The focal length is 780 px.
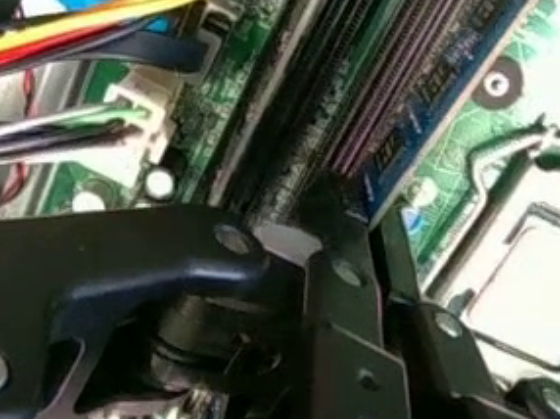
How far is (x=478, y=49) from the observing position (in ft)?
0.530

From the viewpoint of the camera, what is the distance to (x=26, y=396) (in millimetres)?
74

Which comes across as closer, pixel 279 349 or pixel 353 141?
pixel 279 349

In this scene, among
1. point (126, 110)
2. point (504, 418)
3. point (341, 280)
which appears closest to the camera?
point (504, 418)

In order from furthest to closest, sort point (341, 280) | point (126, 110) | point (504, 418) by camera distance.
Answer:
point (126, 110) > point (341, 280) > point (504, 418)

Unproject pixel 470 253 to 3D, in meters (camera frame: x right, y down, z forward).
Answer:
(0.045, 0.011, 0.184)

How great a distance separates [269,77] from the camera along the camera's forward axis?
0.163 m

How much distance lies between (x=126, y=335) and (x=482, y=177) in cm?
9.9

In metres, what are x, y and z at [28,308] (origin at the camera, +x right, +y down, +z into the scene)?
(-0.027, 0.011, 0.084)

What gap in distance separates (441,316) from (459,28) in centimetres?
6.3

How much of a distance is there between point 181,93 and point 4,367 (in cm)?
10.8

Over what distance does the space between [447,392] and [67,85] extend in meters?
0.112

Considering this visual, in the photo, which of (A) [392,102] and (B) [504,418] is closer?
(B) [504,418]

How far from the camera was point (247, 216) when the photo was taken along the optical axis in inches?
7.04

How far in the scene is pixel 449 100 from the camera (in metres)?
0.162

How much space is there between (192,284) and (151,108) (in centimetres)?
5.7

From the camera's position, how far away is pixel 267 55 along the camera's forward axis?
16.5cm

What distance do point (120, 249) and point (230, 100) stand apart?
0.261ft

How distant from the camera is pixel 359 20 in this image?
0.533 feet

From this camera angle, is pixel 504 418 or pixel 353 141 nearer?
pixel 504 418

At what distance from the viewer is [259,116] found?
16.7cm

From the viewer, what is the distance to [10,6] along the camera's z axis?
125mm

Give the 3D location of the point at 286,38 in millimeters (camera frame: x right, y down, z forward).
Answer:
(1, -34, 161)
